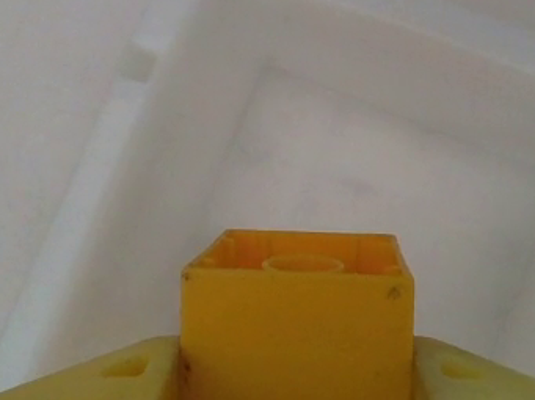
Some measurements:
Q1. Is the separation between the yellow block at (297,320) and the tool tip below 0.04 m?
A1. Yes

